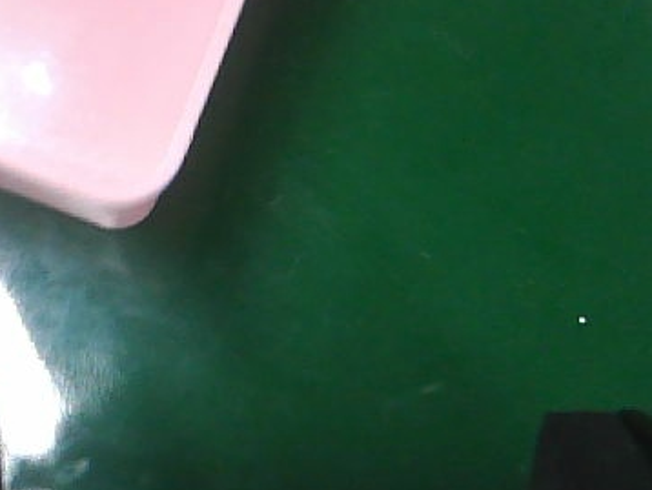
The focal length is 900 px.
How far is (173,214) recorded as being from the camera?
28.1cm

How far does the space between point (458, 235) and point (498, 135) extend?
39 mm

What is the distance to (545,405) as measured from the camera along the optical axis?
296 millimetres

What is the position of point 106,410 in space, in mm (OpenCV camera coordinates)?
(-65, 49, 264)

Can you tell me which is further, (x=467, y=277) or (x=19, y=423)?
(x=467, y=277)

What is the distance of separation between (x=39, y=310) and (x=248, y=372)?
0.066 meters

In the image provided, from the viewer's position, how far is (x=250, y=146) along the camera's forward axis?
0.292 metres

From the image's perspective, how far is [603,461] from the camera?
10.2 centimetres

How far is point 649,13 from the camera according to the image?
0.339m

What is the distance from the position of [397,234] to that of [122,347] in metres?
0.095

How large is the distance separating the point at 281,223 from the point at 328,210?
0.016 metres

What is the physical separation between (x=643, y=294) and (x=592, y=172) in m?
0.044

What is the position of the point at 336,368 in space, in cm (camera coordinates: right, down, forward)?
(0.3, 3.9, 28.2)

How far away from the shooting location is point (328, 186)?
0.965 feet

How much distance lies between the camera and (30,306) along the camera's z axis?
266mm

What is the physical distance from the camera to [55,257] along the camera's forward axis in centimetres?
26.9

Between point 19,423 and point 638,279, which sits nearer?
point 19,423

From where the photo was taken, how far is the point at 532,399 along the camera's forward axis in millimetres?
295

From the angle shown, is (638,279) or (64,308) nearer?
(64,308)

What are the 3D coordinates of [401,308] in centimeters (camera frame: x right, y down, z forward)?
(2.4, 2.0, 29.1)

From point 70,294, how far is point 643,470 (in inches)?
7.95
